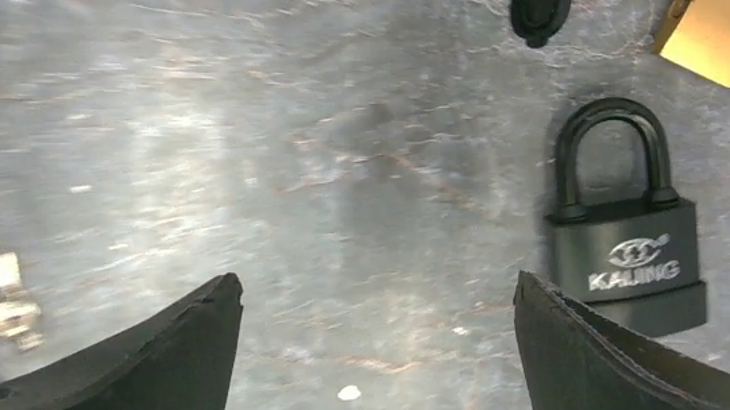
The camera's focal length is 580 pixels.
Question: If a scanner read this picture from top to bottom, which of the black padlock at (625,243) or the yellow padlock at (727,4) would get scanned first?
Answer: The yellow padlock.

Question: In a vertically flipped version of this photo, is the yellow padlock at (727,4) on the left or right?
Answer: Right.

